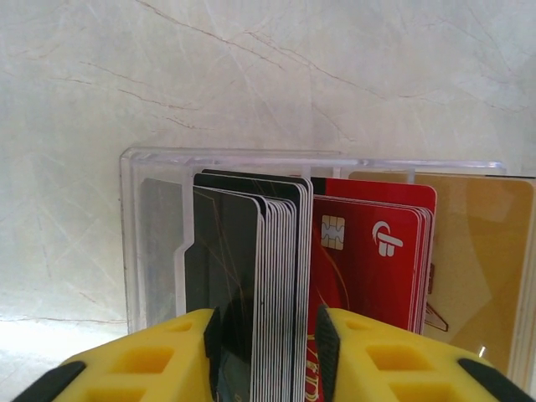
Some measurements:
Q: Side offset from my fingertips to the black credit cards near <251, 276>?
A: left 0.5 cm
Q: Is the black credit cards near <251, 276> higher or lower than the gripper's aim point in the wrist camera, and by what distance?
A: up 1.8 cm
